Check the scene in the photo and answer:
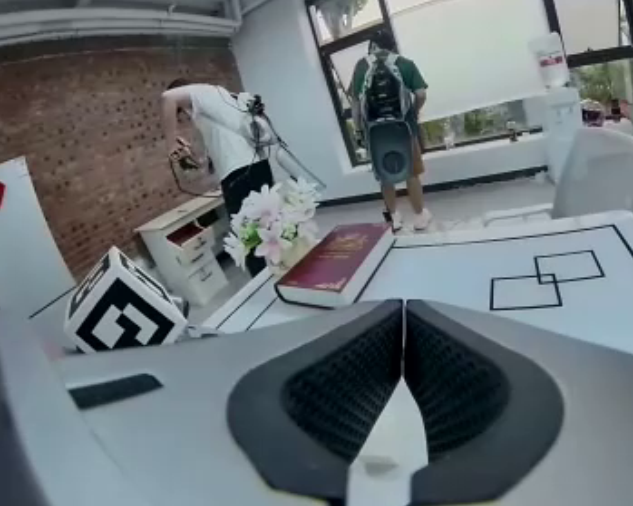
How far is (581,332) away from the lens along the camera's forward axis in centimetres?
22.7

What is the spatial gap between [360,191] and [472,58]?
205.7 cm

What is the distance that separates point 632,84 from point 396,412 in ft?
11.504

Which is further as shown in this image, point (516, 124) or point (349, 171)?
point (349, 171)

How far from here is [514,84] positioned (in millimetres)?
1869

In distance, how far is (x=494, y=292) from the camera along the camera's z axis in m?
0.349

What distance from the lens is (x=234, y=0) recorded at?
256.1 cm

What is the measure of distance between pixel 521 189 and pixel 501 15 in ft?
5.978

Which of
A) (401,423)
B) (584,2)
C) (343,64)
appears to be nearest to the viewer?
(401,423)

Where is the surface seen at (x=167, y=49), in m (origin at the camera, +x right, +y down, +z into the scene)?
(-1.853, -2.068, 2.550)

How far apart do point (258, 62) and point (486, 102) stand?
2919 millimetres

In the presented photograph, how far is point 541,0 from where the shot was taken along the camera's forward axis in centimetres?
123.6

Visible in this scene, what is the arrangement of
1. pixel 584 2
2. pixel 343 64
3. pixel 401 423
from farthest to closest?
pixel 343 64 → pixel 584 2 → pixel 401 423

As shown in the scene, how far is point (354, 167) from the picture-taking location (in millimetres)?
3365

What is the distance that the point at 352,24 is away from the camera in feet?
7.950

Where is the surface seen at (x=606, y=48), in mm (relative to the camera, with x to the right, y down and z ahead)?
(2693, -1836, 1117)

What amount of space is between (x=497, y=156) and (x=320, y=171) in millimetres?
2209

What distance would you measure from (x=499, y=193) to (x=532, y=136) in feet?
2.248

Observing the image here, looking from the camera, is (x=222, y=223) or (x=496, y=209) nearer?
(x=496, y=209)

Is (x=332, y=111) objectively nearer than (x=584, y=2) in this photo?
No

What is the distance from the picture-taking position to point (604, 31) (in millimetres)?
1036

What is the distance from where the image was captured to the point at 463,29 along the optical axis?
183.7cm

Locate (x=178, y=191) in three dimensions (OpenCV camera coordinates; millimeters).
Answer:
(-1484, -576, 2922)
